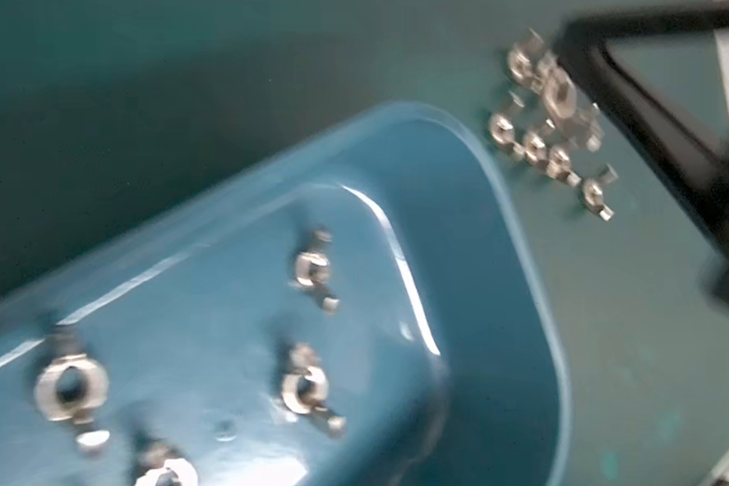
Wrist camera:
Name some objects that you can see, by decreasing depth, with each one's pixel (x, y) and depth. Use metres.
- small metal fitting: [523, 57]; 0.335 m
- small metal fitting: [501, 124]; 0.317 m
- small metal fitting: [311, 266]; 0.237 m
- small metal fitting: [304, 388]; 0.232 m
- small metal fitting: [73, 386]; 0.182 m

